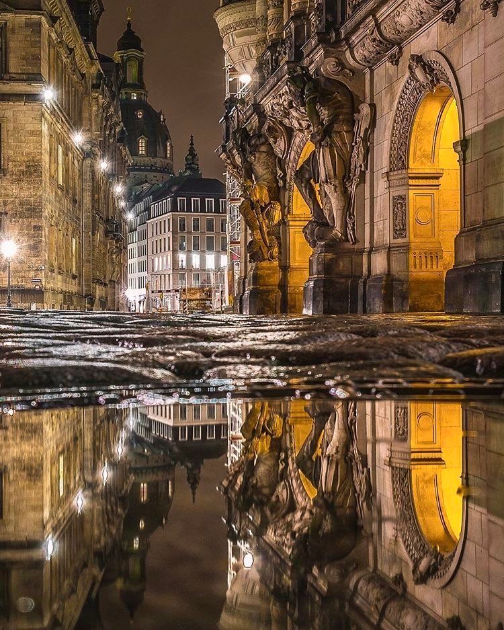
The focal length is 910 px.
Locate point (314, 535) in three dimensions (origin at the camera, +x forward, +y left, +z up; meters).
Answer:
(2.15, -0.15, -0.52)

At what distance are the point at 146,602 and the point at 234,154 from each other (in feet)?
102

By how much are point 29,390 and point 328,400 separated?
6.30 ft

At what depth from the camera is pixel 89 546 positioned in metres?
1.98

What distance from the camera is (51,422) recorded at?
4.15 m

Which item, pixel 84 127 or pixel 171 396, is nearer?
pixel 171 396

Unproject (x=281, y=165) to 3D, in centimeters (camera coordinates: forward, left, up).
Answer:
(2903, -93, 477)

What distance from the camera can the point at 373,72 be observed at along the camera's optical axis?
66.3ft

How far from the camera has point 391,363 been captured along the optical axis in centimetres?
668

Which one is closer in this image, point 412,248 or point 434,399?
point 434,399

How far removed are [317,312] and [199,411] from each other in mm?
16744

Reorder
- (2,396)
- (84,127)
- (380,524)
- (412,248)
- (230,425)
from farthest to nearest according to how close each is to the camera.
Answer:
(84,127), (412,248), (2,396), (230,425), (380,524)

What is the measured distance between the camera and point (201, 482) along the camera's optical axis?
2822 millimetres

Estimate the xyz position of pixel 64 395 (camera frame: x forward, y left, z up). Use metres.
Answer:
(5.33, 1.10, -0.47)

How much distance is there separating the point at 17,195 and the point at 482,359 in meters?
36.5

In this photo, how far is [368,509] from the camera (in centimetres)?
244

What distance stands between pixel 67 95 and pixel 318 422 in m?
49.7

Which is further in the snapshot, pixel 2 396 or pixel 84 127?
pixel 84 127

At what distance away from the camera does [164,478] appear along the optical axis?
285 centimetres

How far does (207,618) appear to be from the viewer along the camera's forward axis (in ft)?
5.13

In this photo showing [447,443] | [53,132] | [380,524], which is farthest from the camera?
[53,132]

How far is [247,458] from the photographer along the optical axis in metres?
3.28

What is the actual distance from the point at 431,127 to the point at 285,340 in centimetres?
1160
